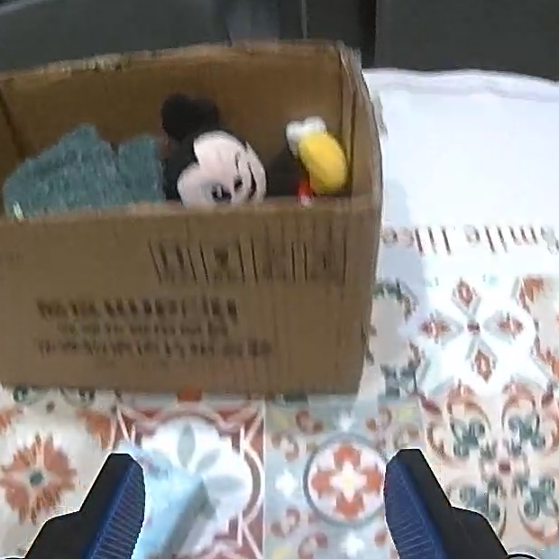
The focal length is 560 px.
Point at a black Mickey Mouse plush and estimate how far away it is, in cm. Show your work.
Pixel: (210, 169)
Endpoints: (168, 151), (251, 148)
Apparent size = sqrt((251 - 168)**2 + (151 - 148)**2) = 83 px
Actual size ~ 5.0 cm
Distance = focal length * actual size / apparent size = 560 * 5.0 / 83 = 33.7 cm
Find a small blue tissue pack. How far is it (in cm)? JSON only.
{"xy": [175, 498], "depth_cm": 27.0}
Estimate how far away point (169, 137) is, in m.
0.327
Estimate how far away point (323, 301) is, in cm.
25.0
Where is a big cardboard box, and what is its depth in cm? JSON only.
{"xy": [255, 298], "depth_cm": 25.1}
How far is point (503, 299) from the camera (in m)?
0.362
